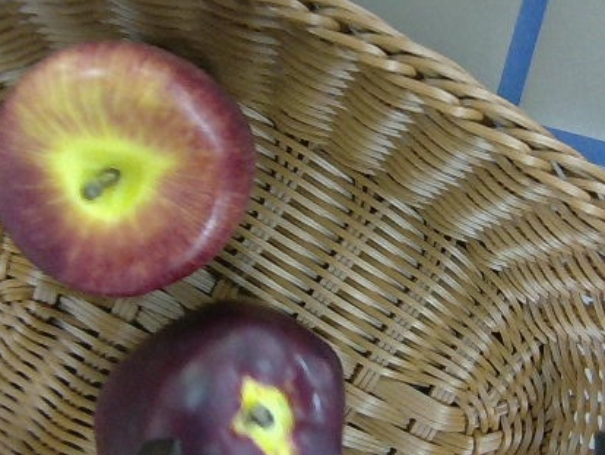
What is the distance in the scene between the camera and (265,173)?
0.253 m

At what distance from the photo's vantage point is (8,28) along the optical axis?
0.212 metres

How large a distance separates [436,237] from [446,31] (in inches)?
3.13

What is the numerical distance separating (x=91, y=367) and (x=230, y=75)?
12.3cm

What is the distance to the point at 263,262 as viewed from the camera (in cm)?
26.0

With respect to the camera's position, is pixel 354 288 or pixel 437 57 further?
pixel 354 288

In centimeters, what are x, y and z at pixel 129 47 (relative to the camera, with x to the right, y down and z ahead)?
(-4.7, -4.9, 18.6)

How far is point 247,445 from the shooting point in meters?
0.201

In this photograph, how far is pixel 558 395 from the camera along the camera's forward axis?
0.884ft

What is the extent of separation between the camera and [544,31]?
10.15 inches

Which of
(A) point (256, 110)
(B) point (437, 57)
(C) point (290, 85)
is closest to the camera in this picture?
(B) point (437, 57)

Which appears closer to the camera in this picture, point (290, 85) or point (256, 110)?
point (290, 85)

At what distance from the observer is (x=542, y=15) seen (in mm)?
257

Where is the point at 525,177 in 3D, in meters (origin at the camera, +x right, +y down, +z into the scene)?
(0.070, -0.016, 0.209)

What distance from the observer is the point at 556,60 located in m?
0.260

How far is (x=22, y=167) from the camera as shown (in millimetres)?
185

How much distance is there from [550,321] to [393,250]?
66 millimetres

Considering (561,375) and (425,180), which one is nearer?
(425,180)

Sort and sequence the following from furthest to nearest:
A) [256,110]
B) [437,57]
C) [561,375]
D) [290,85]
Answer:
1. [561,375]
2. [256,110]
3. [290,85]
4. [437,57]

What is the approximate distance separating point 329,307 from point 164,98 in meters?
0.116

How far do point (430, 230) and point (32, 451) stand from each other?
0.176 m

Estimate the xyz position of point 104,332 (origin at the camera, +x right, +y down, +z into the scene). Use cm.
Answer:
(-7.5, 4.0, 26.3)

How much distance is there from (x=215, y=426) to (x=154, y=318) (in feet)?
0.242
